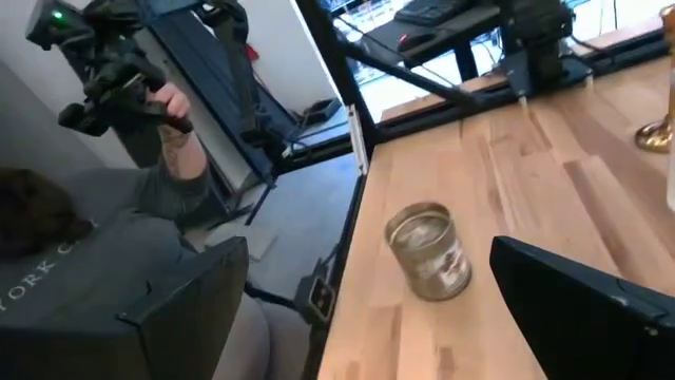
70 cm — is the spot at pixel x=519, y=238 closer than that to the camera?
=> Yes.
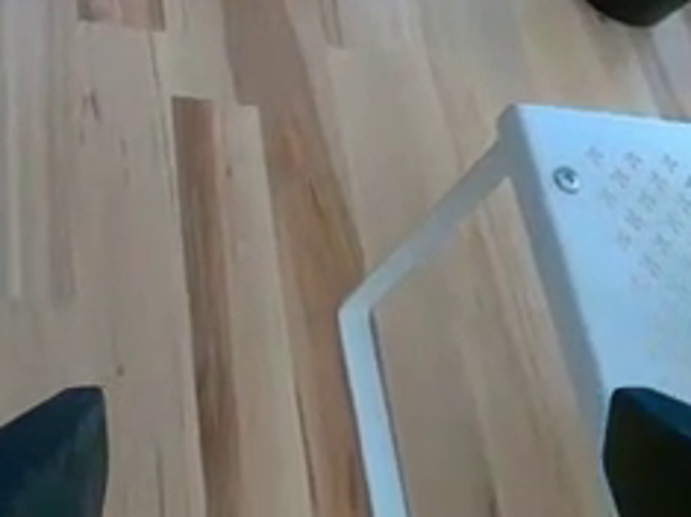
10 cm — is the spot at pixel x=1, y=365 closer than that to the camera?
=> No.
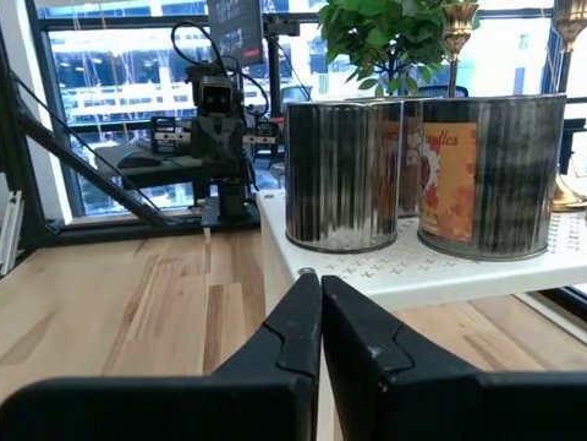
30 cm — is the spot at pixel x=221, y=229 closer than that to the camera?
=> No.
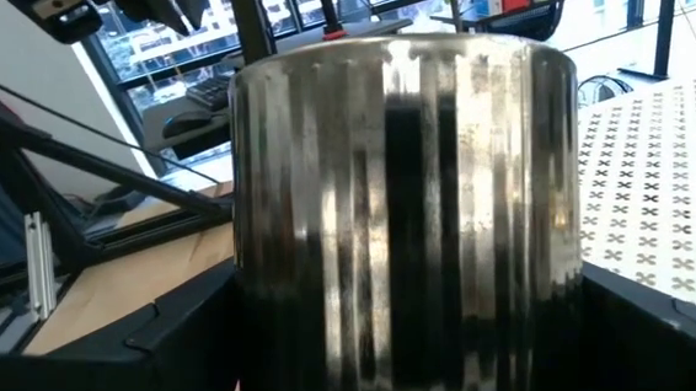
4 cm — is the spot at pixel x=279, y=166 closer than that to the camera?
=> No.
